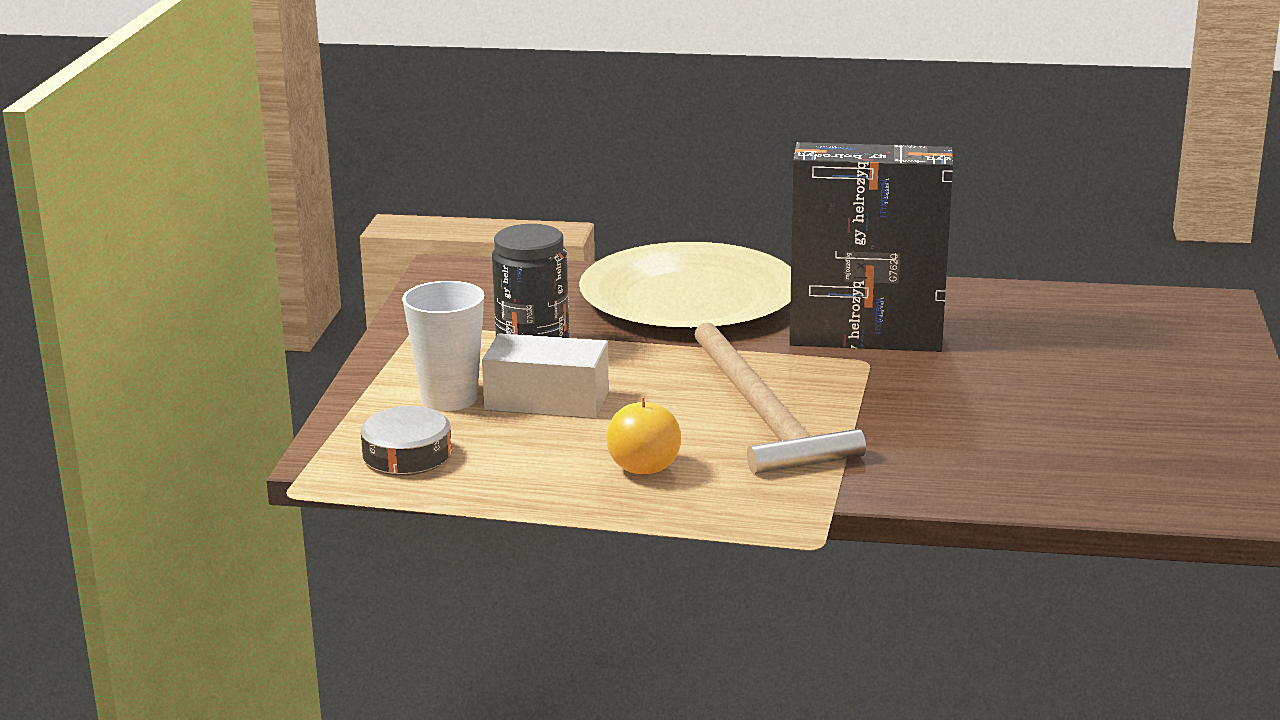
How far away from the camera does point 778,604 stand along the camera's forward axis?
3335mm

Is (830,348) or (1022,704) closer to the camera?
(830,348)

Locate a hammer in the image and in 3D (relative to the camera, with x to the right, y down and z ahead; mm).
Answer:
(776, 416), at (132, 55, 1871)

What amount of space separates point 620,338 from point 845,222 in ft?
0.912

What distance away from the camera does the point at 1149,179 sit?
5.254 m

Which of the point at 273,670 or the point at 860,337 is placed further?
the point at 273,670

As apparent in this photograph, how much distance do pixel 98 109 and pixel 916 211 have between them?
2.683 feet

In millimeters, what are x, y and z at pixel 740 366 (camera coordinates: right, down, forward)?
(102, 7, 1969)

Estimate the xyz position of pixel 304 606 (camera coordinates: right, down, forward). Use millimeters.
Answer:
(-443, 326, 2559)

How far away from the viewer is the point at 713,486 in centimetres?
179.4

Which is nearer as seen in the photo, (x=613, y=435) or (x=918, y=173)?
(x=613, y=435)

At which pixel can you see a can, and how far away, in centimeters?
(406,440), 180.9 centimeters

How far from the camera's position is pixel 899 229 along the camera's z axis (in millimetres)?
2005

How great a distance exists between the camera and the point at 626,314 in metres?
2.122

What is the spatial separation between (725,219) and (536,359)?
10.311 feet

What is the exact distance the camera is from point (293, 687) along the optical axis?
2.530 meters

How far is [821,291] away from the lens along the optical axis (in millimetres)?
2045

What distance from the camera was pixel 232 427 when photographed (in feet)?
7.379

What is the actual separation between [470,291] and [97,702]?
558mm
